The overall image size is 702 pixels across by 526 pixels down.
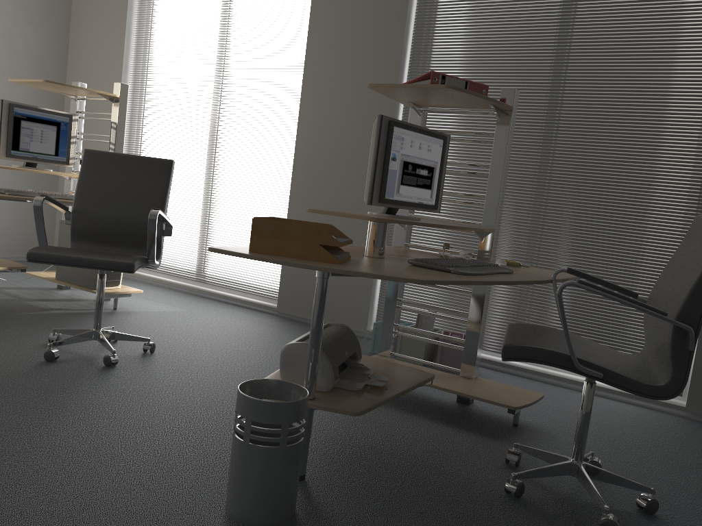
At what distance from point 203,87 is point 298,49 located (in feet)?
3.60

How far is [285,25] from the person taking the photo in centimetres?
481

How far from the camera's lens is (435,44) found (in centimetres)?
406

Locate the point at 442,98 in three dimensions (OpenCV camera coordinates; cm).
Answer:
(42, -76, 281)

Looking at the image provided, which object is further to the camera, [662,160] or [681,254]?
[662,160]

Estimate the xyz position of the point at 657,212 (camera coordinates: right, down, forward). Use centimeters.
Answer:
(172, -28, 343)

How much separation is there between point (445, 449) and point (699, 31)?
265 cm

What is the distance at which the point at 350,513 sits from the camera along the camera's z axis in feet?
6.07

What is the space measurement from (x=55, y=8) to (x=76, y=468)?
5202mm

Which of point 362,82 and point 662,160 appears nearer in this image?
point 662,160

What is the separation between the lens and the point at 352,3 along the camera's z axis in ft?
14.1

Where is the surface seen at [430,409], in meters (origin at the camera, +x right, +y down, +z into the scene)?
(0.38, 0.70, 2.92)

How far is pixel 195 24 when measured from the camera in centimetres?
529

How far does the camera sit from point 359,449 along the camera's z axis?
2.34m

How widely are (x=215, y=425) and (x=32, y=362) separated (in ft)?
3.60

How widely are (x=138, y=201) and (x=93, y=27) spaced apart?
328 centimetres

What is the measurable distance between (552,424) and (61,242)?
3411 mm

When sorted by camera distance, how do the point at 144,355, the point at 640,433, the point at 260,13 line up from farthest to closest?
the point at 260,13, the point at 144,355, the point at 640,433

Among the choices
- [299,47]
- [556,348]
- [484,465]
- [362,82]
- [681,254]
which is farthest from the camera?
[299,47]

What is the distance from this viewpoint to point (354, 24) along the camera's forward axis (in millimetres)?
4286

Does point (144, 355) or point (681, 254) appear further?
point (144, 355)

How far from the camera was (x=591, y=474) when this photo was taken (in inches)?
84.9

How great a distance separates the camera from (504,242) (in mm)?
3858
